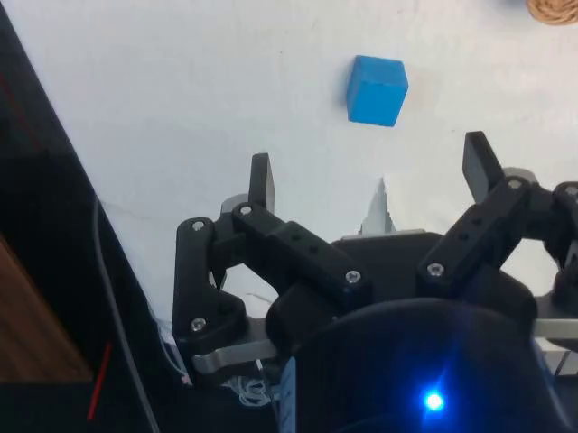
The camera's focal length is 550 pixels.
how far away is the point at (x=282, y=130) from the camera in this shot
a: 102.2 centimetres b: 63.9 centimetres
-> b: 63.9 centimetres
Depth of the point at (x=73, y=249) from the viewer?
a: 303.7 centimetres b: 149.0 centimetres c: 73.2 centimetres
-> b: 149.0 centimetres
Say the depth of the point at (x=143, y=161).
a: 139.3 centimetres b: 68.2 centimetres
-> b: 68.2 centimetres
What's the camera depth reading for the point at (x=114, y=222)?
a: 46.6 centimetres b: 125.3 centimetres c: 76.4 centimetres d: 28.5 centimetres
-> c: 76.4 centimetres
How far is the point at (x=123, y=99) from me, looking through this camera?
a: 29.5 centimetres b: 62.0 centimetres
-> b: 62.0 centimetres
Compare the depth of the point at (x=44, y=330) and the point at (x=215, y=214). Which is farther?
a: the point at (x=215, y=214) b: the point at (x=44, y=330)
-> b: the point at (x=44, y=330)
